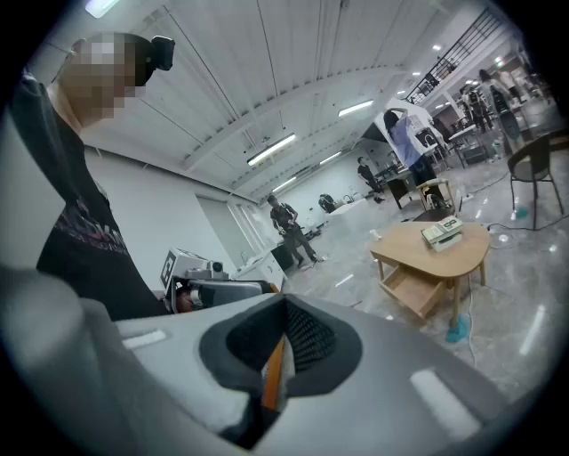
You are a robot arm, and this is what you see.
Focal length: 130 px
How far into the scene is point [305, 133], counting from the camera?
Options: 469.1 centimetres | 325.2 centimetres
325.2 centimetres
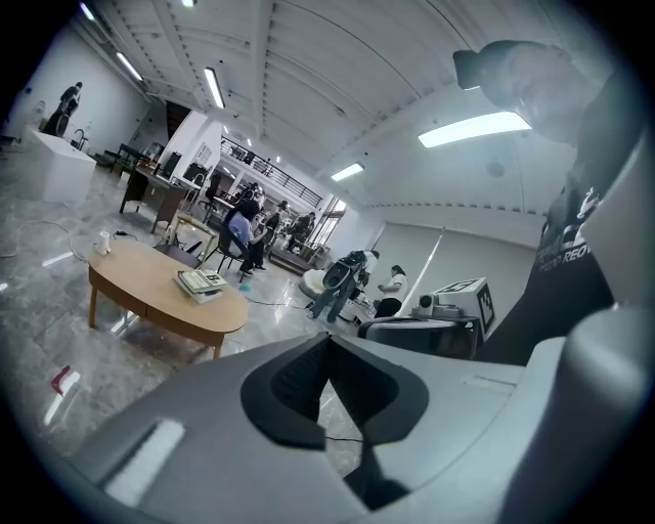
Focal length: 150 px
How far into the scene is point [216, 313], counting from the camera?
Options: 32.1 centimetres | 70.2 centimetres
70.2 centimetres
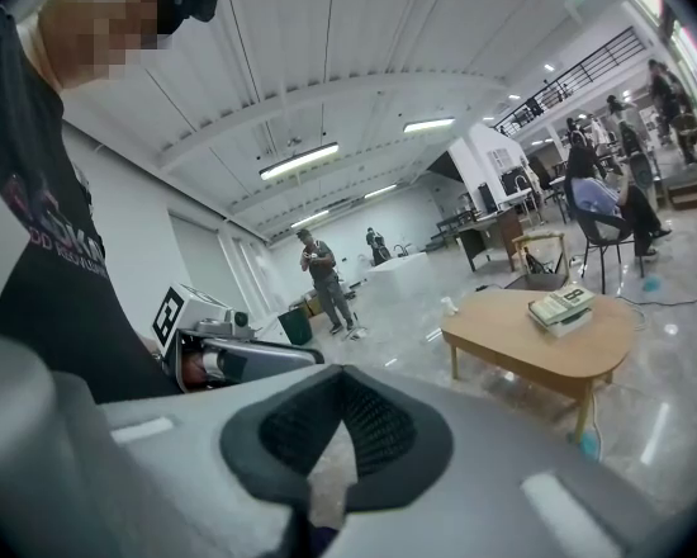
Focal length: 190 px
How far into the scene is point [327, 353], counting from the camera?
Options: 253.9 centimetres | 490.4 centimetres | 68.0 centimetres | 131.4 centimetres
253.9 centimetres
